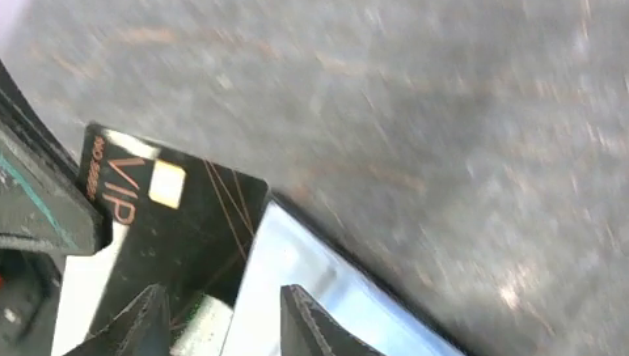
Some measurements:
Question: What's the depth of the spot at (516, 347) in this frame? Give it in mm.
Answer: The camera is 221 mm from the spot at (516, 347).

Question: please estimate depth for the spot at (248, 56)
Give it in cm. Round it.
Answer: Roughly 36 cm from the viewpoint.

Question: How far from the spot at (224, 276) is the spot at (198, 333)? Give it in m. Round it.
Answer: Around 0.02 m.

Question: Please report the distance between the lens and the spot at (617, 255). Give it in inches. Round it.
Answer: Somewhere near 8 in.

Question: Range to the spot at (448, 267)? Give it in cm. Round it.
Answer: I'd estimate 25 cm.

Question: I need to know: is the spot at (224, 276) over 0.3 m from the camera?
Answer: no

